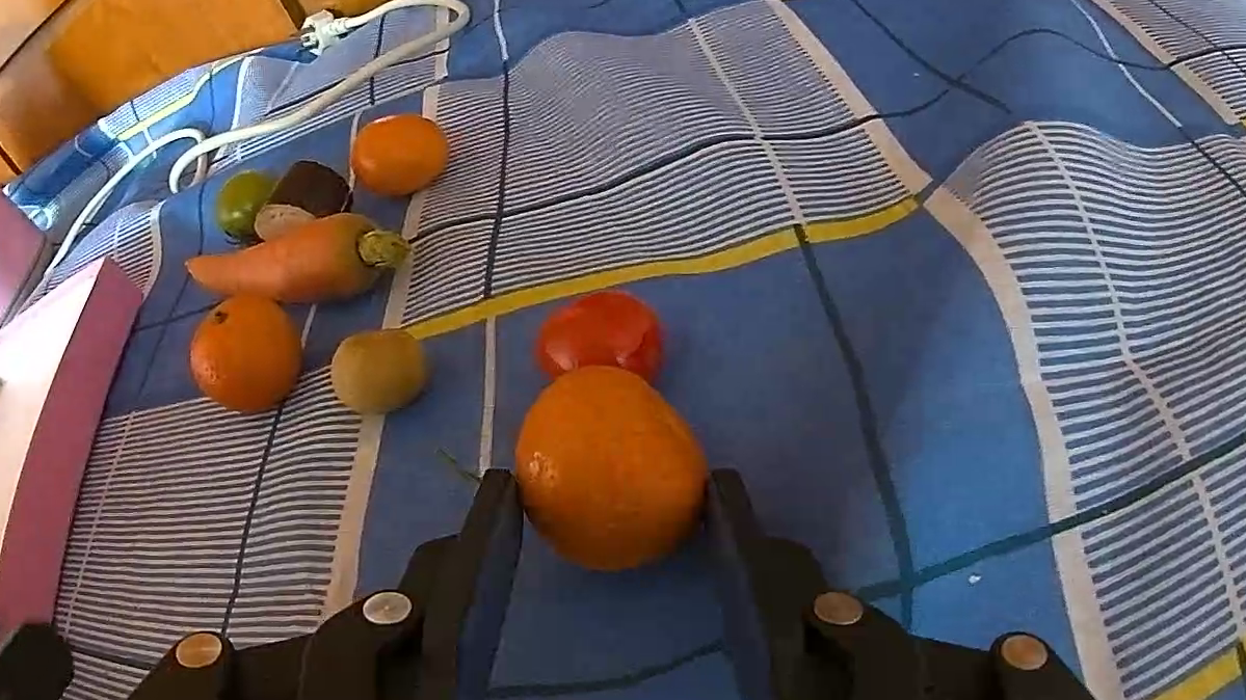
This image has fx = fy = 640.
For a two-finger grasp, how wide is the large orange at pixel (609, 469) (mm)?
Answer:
38 mm
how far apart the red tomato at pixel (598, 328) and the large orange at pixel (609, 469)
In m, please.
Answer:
0.048 m
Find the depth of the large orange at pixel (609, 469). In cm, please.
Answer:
10.9 cm
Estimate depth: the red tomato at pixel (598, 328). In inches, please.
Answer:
5.9 in
